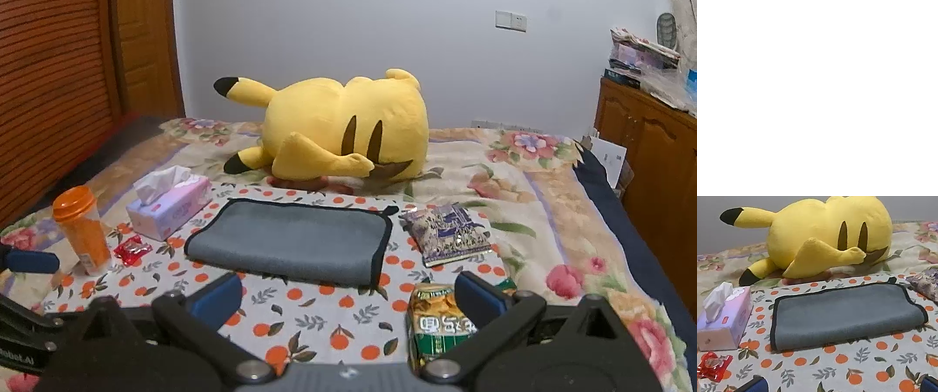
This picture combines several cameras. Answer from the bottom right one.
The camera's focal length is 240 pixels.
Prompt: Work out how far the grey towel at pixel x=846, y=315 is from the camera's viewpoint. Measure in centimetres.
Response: 46.9

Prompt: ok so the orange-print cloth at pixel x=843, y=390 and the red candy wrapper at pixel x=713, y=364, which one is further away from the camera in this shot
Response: red candy wrapper

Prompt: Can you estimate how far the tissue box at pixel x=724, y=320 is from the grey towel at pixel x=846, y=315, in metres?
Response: 0.241

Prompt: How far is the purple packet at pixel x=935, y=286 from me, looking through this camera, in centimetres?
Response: 51.0

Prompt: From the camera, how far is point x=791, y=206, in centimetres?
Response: 68.8

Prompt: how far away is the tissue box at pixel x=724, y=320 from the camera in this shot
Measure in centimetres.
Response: 42.7

